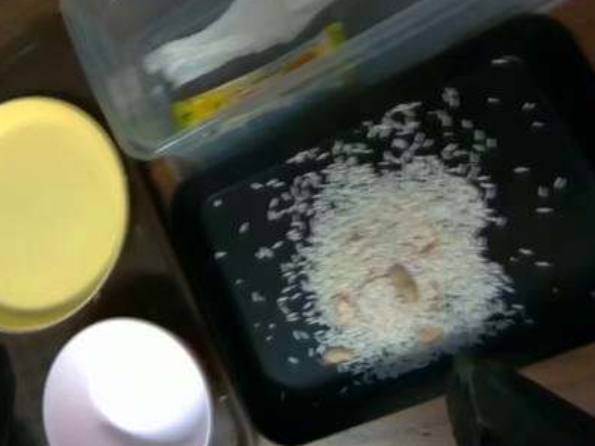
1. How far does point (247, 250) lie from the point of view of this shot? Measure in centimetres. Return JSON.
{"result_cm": 35.3}
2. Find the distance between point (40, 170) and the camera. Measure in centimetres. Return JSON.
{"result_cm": 37.2}
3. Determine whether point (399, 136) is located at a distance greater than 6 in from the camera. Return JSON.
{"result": true}
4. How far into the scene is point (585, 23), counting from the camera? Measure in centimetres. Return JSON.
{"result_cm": 34.1}
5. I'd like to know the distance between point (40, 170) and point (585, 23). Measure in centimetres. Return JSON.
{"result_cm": 40.8}
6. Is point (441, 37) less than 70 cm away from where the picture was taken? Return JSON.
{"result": true}
